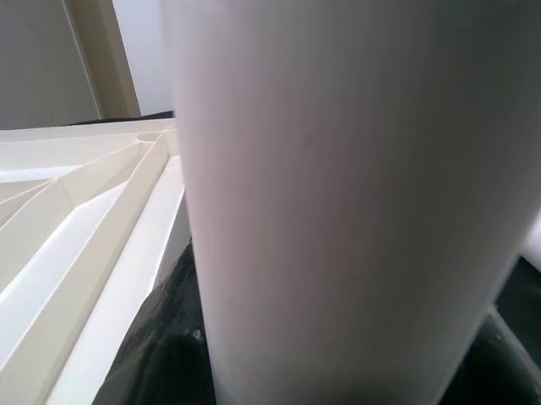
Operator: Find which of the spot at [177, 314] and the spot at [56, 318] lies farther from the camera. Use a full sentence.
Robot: Between the spot at [177, 314] and the spot at [56, 318], the greater distance from the camera belongs to the spot at [56, 318].
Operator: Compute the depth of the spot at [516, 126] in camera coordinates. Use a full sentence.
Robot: In this image, the depth of the spot at [516, 126] is roughly 4.4 cm.
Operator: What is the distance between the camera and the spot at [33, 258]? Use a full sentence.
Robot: The camera sees the spot at [33, 258] at a depth of 21.9 cm.
